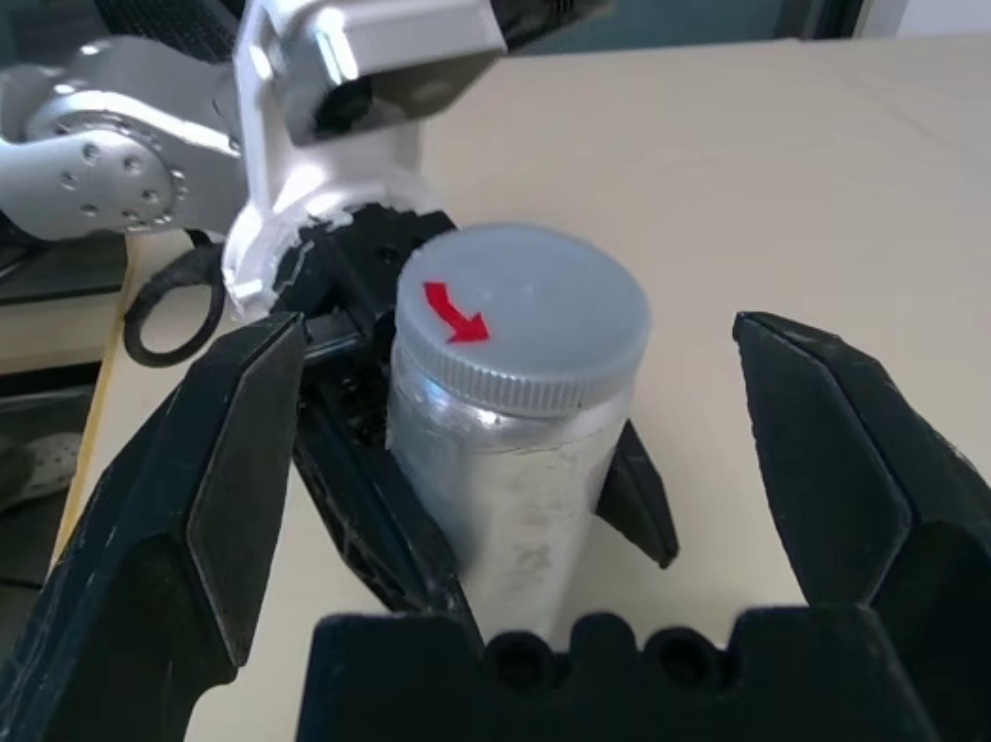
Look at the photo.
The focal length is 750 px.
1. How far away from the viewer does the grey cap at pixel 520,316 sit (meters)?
It's roughly 0.147 meters from the lens.
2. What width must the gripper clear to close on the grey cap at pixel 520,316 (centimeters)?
Probably around 5.0 centimeters.
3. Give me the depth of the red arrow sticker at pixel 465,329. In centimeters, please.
14.3 centimeters, roughly.
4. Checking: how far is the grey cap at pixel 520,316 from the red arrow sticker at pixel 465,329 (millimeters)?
Roughly 12 millimeters in a straight line.
